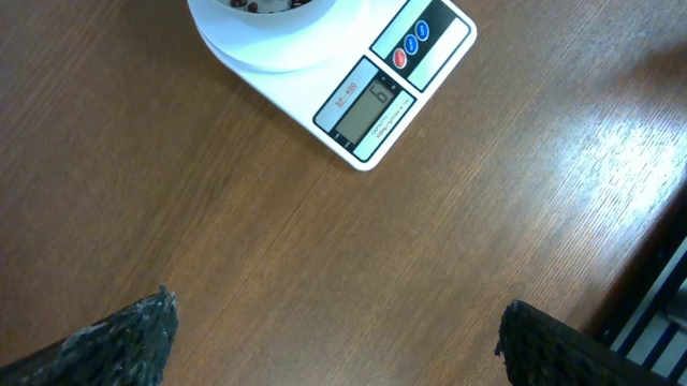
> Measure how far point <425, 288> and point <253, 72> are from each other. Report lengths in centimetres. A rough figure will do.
23 cm
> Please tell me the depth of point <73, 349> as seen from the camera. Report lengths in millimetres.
63 mm
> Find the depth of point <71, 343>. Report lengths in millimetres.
65 mm
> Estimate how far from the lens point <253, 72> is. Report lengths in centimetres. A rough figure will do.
28 cm
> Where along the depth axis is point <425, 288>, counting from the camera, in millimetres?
289 mm
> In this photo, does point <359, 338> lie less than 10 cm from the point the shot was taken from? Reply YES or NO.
NO
